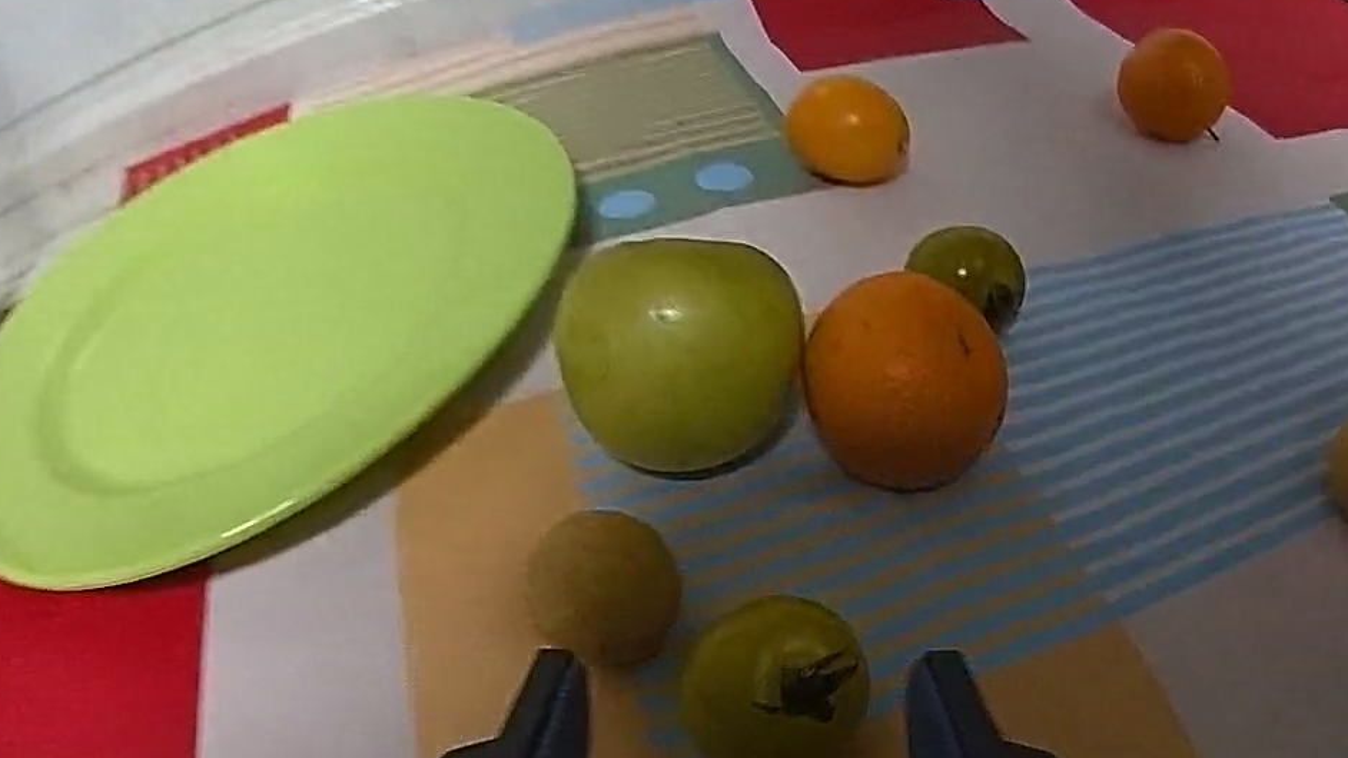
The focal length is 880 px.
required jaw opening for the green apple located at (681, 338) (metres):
0.045
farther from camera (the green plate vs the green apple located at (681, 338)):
green plate
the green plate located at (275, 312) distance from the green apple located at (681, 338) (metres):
0.154
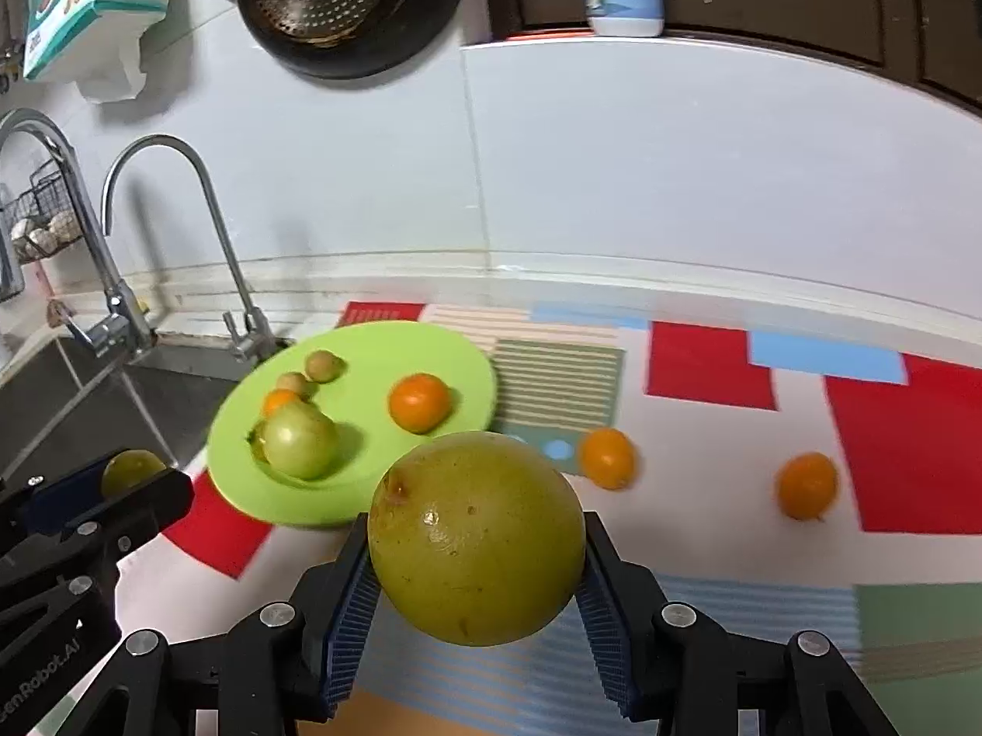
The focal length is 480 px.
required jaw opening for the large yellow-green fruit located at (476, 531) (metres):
0.046
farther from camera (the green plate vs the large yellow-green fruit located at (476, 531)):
green plate
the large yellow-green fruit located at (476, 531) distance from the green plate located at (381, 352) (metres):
0.328
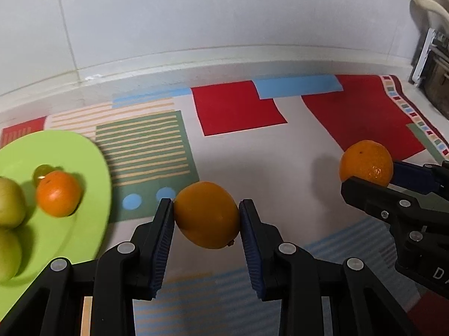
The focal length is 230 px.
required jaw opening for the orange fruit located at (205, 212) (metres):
0.031
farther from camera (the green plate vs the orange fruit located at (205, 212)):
green plate
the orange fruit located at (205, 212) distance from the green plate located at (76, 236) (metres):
0.121
